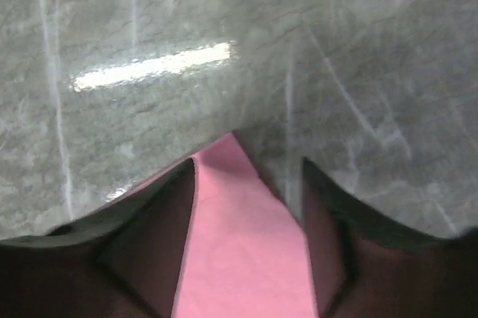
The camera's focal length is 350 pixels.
> what is distance of the pink cloth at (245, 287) to the camera
No need to be exact.
Its depth is about 18 centimeters.
